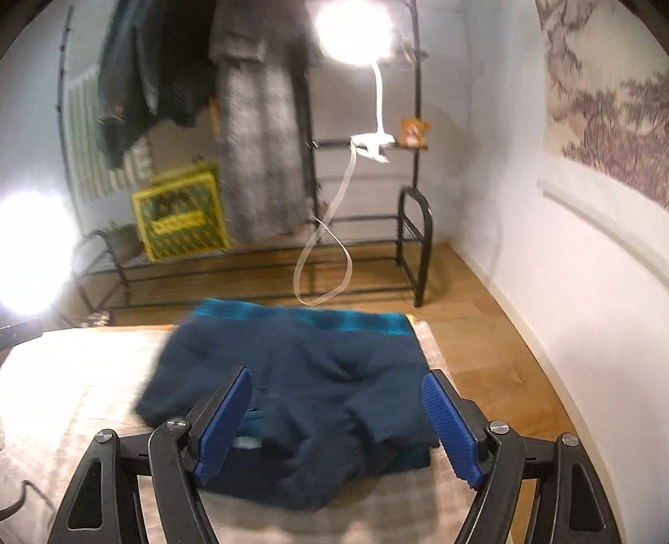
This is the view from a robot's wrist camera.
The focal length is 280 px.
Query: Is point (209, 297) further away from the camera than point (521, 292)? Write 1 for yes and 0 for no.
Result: 1
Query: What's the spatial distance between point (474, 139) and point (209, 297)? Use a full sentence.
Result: The distance from point (474, 139) to point (209, 297) is 1347 millimeters.
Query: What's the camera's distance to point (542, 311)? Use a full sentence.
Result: From where the picture was taken, point (542, 311) is about 700 millimeters away.
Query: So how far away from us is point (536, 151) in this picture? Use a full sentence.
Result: From the lens, point (536, 151) is about 633 millimeters away.
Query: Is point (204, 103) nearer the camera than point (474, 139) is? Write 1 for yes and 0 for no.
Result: 1
